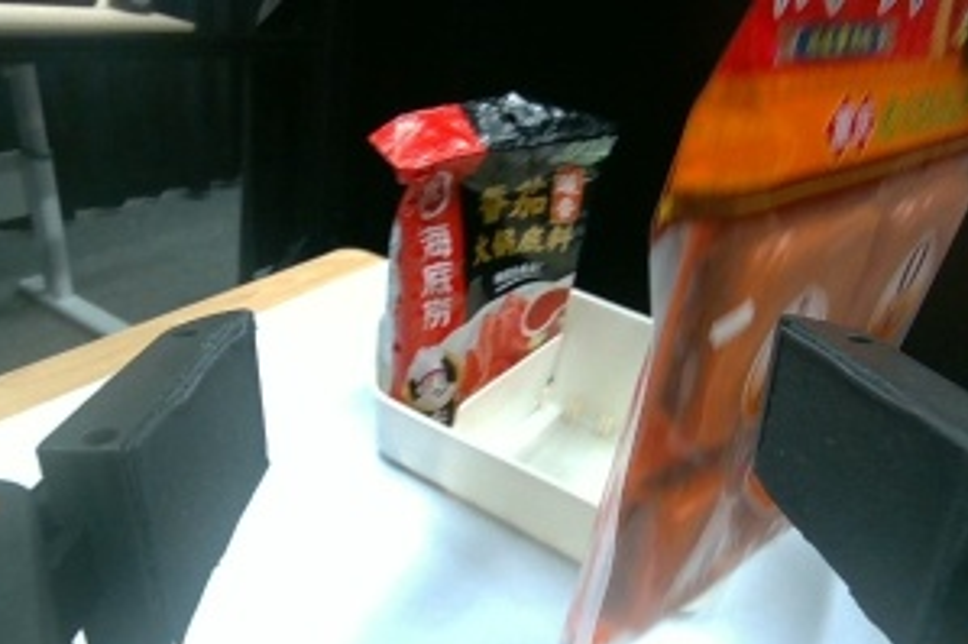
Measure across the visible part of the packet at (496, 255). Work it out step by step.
True span ≈ 15.9 cm
Endpoints: (490, 102), (501, 374)
Span in pixels = sqrt((501 - 490)^2 + (374 - 102)^2) = 272 px
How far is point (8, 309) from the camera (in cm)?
176.1
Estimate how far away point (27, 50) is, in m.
0.939
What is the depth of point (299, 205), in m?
1.579
